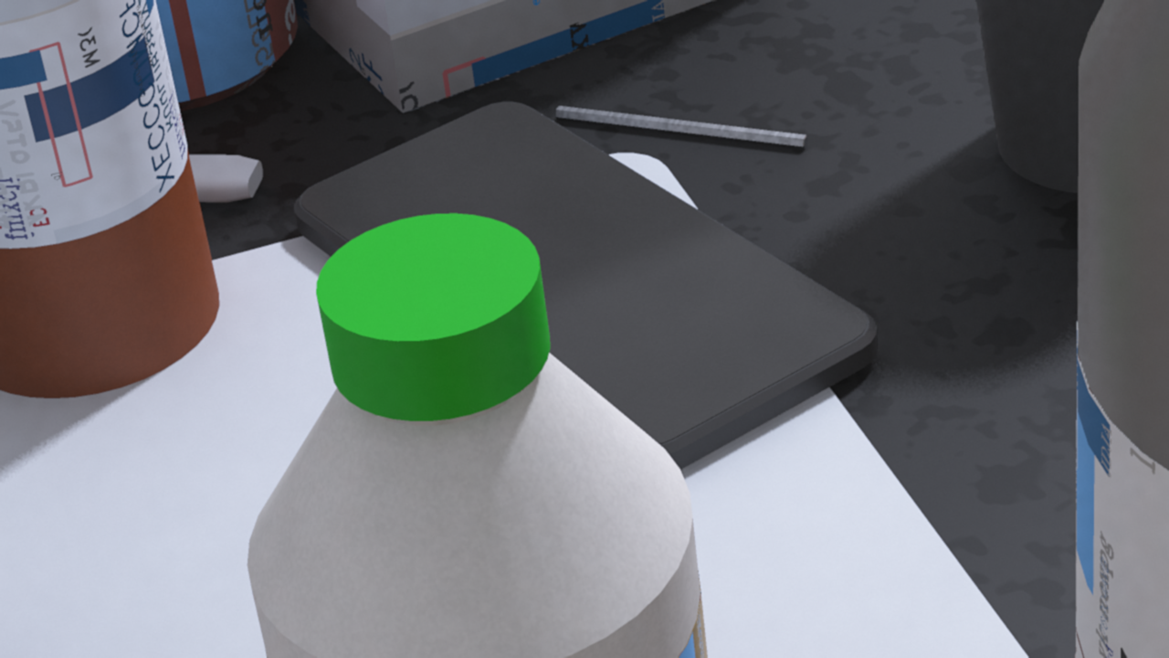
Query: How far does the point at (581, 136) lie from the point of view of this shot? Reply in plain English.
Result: The point at (581, 136) has a depth from the camera of 26.1 inches.
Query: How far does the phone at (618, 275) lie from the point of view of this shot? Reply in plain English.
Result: The phone at (618, 275) has a depth from the camera of 23.4 inches.
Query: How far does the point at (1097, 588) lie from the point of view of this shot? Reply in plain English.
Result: The point at (1097, 588) has a depth from the camera of 12.8 inches.
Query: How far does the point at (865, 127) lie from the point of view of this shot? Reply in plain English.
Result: The point at (865, 127) has a depth from the camera of 25.7 inches.
